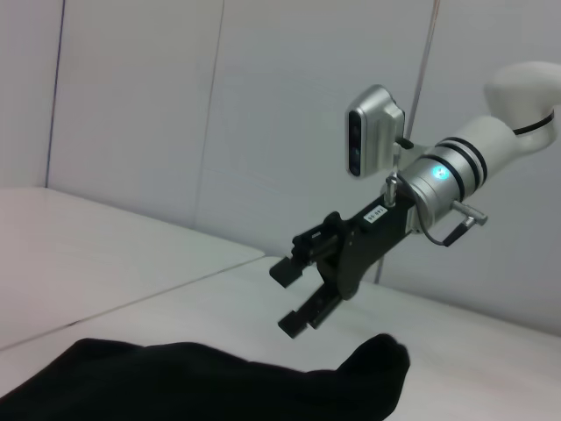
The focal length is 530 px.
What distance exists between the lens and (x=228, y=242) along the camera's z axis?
98.1cm

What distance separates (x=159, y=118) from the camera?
1.03m

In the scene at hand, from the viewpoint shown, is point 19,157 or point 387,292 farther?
point 19,157

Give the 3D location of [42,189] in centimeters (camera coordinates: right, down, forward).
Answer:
(-49.0, -5.1, 113.8)

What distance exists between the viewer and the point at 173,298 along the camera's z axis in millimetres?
667

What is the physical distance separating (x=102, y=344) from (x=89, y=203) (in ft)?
2.09

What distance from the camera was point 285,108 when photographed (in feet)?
3.02

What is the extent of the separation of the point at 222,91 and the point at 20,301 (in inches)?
20.84

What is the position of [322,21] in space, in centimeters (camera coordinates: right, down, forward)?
(7.8, -31.3, 87.4)

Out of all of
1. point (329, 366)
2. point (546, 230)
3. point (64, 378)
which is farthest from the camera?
point (546, 230)

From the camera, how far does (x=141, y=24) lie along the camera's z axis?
1016 millimetres

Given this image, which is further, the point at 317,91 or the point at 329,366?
the point at 317,91

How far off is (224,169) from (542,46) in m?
0.54

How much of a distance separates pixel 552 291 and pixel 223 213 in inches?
21.91

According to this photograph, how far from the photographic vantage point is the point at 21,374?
17.36 inches

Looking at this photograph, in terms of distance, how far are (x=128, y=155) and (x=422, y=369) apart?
720 millimetres

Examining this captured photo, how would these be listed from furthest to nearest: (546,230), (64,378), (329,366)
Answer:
(546,230) → (329,366) → (64,378)

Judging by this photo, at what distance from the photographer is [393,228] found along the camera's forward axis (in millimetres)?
475

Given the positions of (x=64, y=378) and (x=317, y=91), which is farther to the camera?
(x=317, y=91)

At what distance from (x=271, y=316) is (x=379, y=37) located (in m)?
0.47

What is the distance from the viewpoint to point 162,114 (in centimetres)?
102.4

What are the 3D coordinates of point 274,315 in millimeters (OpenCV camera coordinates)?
(0, 128, 671)

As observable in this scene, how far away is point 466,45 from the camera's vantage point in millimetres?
790
